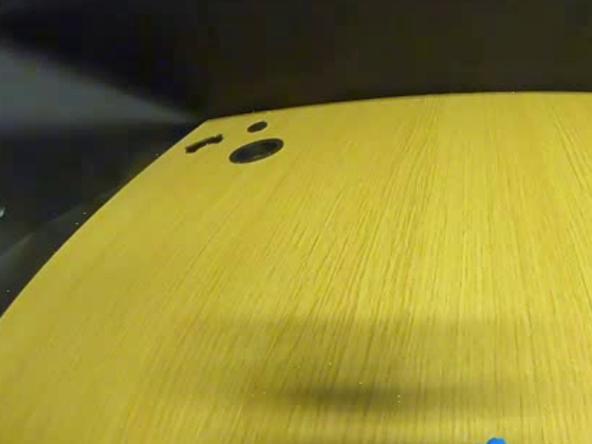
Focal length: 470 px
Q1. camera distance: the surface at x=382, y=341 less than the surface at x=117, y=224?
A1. Yep.

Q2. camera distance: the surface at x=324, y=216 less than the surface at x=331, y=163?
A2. Yep.

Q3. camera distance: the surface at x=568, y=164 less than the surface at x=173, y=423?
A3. Nope.

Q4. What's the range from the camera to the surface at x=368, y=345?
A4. ~18.8 cm.

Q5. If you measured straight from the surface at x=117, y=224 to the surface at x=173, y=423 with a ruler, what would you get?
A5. ~24.2 cm.

